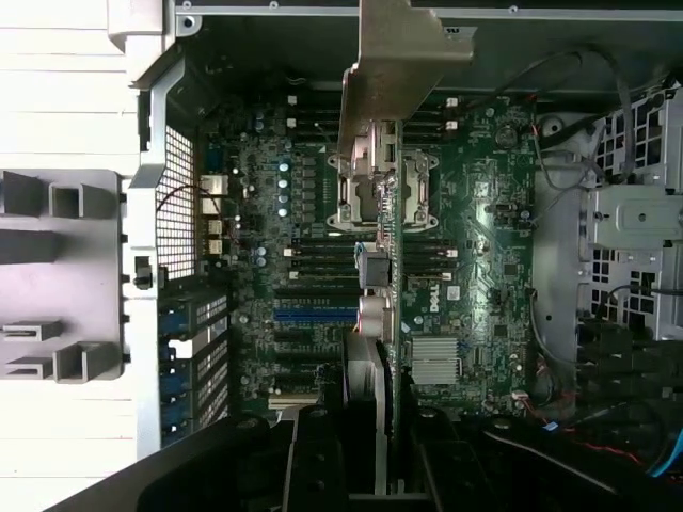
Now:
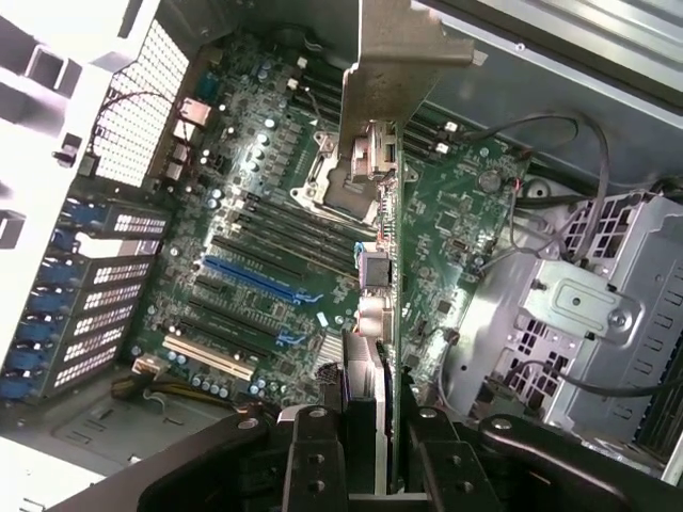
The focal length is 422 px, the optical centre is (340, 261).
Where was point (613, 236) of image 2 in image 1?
[648, 142]
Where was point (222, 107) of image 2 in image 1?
[235, 170]
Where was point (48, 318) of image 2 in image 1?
[174, 428]
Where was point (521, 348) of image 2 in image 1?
[596, 278]
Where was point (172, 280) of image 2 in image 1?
[252, 345]
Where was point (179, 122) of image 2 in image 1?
[204, 200]
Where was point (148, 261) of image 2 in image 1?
[226, 337]
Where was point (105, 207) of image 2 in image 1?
[184, 308]
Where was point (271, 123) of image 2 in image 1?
[285, 166]
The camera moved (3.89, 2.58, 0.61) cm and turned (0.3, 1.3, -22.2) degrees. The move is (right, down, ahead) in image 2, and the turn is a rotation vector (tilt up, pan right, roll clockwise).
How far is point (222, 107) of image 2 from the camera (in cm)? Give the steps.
In image 1: (235, 170)
Lens distortion: small
Corrected for the turn = (235, 170) rotated by (-0.3, -1.3, 22.2) degrees = (267, 137)
Disparity in x = 267 − 222 = 45 px
Pixels from centre = 267 − 340 = -73 px
Depth = (focal length × move right − pixels from centre × move ahead) / disparity = (422 × 3.89 − (-73) × 0.61) / 45 = (1641.58 − (-44.53)) / 45 = 1686.11 / 45 = 37.5 cm
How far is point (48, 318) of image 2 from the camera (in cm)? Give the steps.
In image 1: (174, 428)
Lens distortion: small
Corrected for the turn = (174, 428) rotated by (-0.3, -1.3, 22.2) degrees = (111, 354)
Disparity in x = 111 − 48 = 63 px
Pixels from centre = 111 − 340 = -229 px
Depth = (focal length × move right − pixels from centre × move ahead) / disparity = (422 × 3.89 − (-229) × 0.61) / 63 = (1641.58 − (-139.69)) / 63 = 1781.27 / 63 = 28.3 cm
